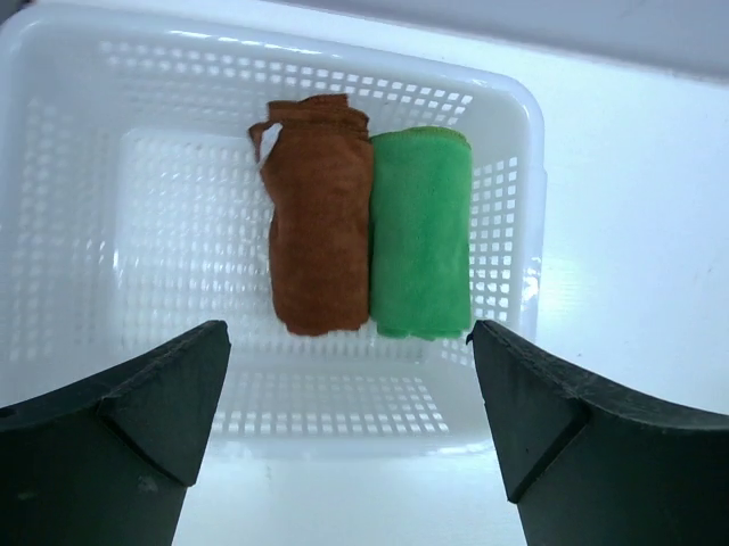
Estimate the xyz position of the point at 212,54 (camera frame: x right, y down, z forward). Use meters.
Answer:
(-0.099, -0.144, 0.281)

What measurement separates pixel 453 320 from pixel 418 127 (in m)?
0.146

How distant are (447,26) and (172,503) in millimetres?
418

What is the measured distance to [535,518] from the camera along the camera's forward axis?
9.7 centimetres

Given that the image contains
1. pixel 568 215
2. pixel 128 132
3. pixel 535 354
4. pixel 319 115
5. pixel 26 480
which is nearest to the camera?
pixel 26 480

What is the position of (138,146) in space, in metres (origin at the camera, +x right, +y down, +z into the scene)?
(-0.184, -0.107, 0.356)

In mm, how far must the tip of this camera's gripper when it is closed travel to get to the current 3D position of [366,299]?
179

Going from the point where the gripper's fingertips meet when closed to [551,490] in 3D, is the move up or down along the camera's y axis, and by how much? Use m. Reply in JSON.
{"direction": "down", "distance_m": 0.026}

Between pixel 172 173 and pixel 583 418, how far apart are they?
14.29 inches

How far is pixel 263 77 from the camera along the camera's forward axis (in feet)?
0.987

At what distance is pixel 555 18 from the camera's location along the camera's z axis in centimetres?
36.4

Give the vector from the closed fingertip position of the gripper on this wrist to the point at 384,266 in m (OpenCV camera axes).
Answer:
(0.018, -0.026, 0.178)

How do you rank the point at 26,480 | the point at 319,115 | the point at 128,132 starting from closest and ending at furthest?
the point at 26,480 < the point at 319,115 < the point at 128,132

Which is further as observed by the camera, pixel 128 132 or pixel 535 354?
pixel 128 132

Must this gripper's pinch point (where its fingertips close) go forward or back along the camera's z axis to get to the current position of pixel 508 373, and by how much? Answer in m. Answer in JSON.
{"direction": "back", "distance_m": 0.035}

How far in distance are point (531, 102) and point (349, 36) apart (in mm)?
176

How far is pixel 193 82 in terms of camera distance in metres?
0.312

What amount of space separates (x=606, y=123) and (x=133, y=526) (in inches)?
19.17

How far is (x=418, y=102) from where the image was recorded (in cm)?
31.5

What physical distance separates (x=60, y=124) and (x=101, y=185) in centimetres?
5.4

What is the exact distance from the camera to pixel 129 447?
0.289 feet

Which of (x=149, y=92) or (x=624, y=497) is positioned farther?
(x=149, y=92)

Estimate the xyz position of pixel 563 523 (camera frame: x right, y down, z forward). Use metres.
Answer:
(0.038, 0.047, 0.085)

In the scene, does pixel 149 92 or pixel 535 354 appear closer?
pixel 535 354

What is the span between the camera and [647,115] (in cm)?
44.0

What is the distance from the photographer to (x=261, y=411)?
31.8 cm

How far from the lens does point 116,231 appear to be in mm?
355
